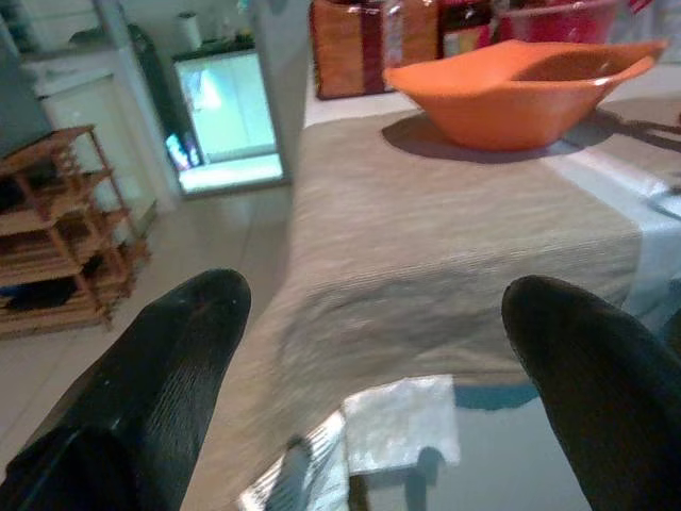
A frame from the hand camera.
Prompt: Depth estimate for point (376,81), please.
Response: 58.7 cm

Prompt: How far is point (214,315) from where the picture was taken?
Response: 8.2 cm

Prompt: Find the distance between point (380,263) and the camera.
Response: 22.8 cm

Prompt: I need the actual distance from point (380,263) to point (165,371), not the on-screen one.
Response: 17.1 cm

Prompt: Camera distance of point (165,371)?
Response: 6.4 cm

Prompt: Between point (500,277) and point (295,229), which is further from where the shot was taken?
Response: Point (295,229)

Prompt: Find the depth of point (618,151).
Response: 30.9 cm

